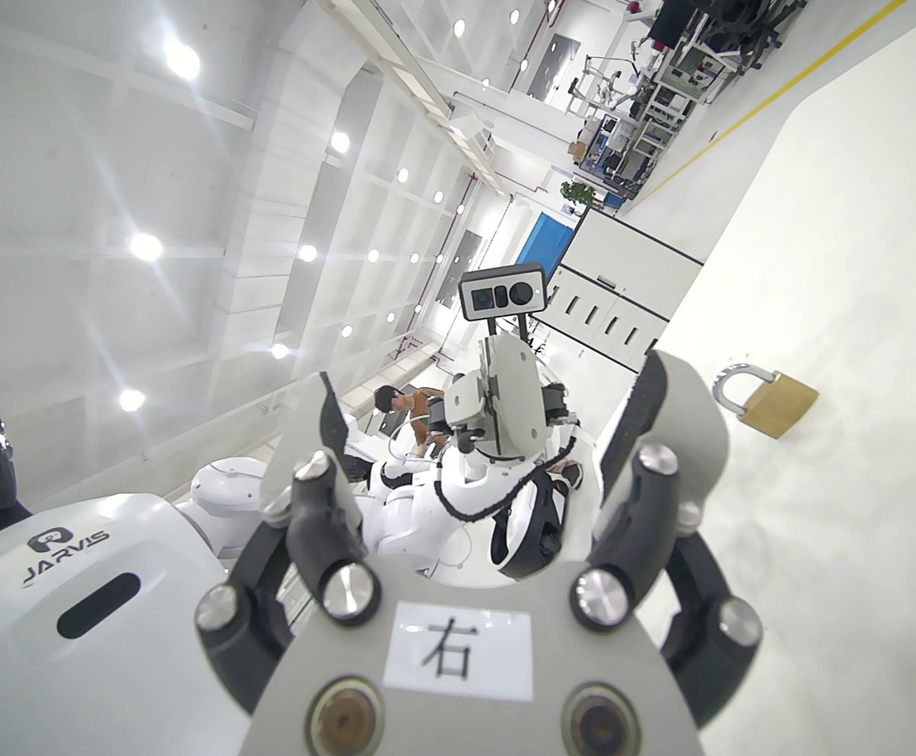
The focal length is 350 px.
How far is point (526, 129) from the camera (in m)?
4.82
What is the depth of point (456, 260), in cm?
633.9
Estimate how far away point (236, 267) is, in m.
3.15
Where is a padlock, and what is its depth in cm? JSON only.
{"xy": [777, 405], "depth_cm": 23.5}
